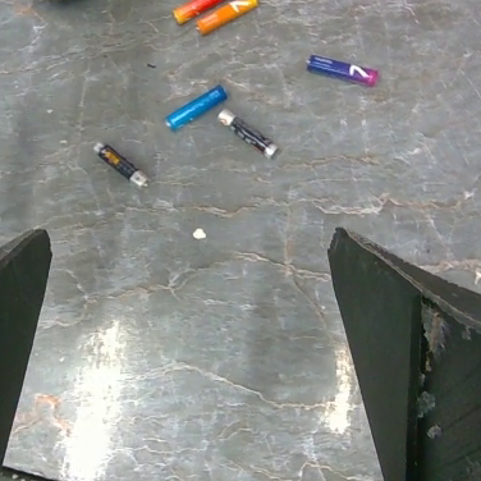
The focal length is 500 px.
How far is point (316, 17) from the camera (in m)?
0.332
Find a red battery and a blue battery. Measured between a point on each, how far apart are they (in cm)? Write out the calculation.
Red battery: at (204, 1), depth ≈ 33.8 cm
Blue battery: at (196, 106), depth ≈ 31.7 cm
Difference across the image ≈ 7.5 cm
Depth difference = 33.8 - 31.7 = 2.1 cm
Total distance = √(difference across the image² + depth difference²) = √(7.5² + 2.1²) = 7.8 cm
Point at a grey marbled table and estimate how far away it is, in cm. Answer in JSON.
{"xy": [479, 169], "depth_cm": 28.9}
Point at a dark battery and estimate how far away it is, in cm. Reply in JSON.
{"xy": [119, 163], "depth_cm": 31.4}
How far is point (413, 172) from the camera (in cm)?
29.4
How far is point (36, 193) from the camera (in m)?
0.328
